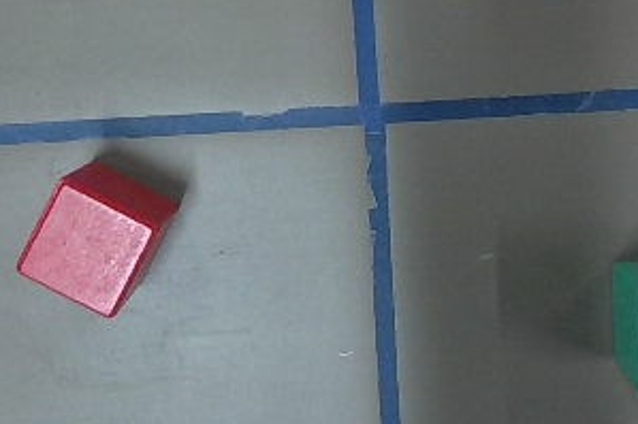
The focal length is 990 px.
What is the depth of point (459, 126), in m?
0.479
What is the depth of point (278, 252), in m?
0.487
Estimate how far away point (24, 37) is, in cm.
48.0
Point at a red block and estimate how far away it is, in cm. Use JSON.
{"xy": [99, 231], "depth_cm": 43.8}
